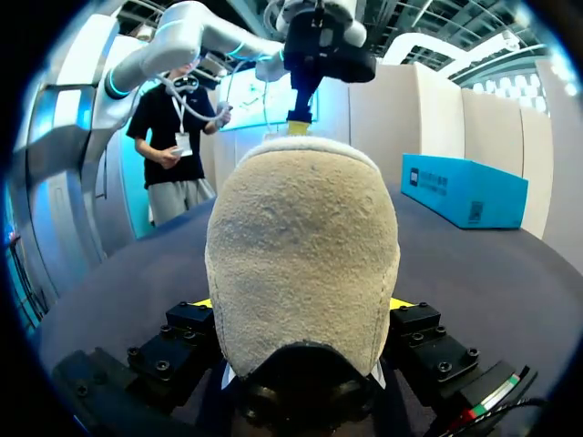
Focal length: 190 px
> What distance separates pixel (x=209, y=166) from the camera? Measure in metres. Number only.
2.048
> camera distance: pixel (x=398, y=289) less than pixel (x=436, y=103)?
Yes
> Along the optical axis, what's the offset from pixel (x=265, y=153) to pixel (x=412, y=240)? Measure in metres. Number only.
0.204
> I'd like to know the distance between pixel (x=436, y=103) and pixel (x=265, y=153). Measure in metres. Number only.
2.003
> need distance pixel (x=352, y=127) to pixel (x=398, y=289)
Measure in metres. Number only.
1.873
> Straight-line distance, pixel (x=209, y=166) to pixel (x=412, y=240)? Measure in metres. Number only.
2.338
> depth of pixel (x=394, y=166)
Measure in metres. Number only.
1.615
